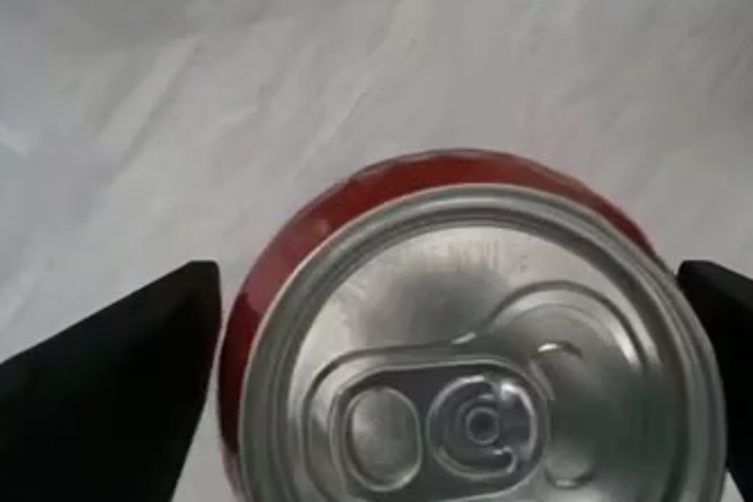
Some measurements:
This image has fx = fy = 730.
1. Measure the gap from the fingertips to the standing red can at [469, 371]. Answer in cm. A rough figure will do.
3 cm
